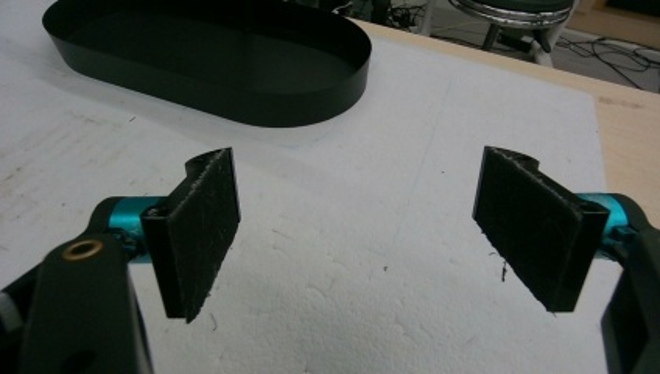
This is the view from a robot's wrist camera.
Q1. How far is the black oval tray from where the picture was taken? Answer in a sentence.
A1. The black oval tray appears at a camera distance of 316 millimeters.

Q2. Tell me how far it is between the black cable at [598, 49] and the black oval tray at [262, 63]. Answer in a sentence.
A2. The Euclidean distance from the black cable at [598, 49] to the black oval tray at [262, 63] measures 2291 millimeters.

